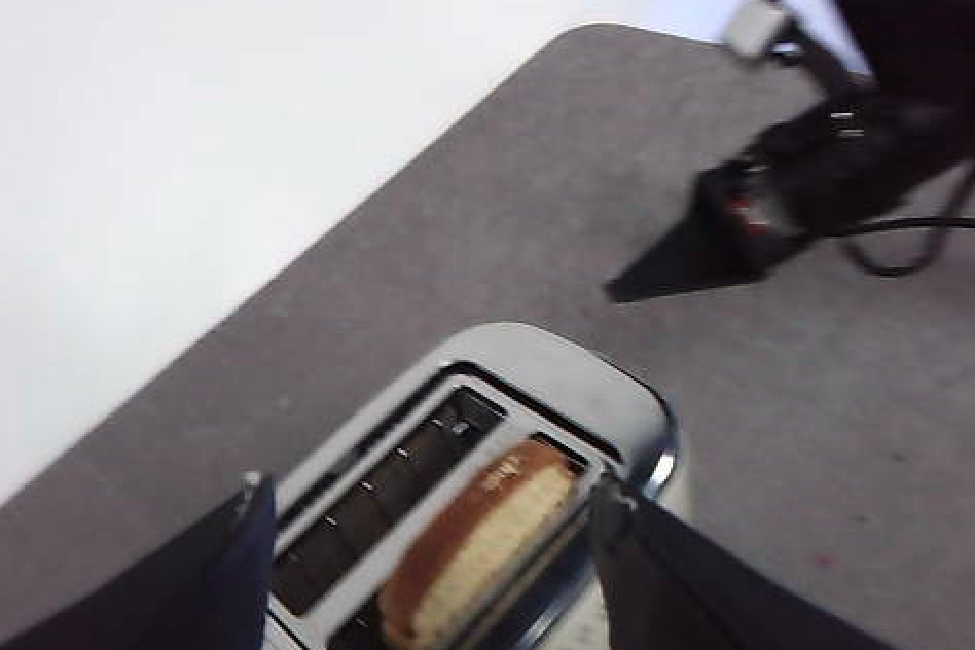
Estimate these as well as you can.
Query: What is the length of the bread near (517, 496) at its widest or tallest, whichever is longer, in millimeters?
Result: 117 mm
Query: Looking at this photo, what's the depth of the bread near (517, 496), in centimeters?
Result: 41.3 cm
